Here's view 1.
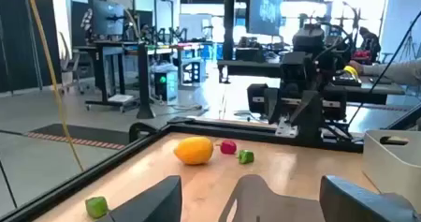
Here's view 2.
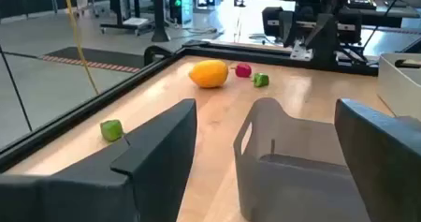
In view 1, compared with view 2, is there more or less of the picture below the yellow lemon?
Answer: Less
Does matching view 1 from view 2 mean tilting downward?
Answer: No
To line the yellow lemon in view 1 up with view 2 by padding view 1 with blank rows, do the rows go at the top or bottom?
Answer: Bottom
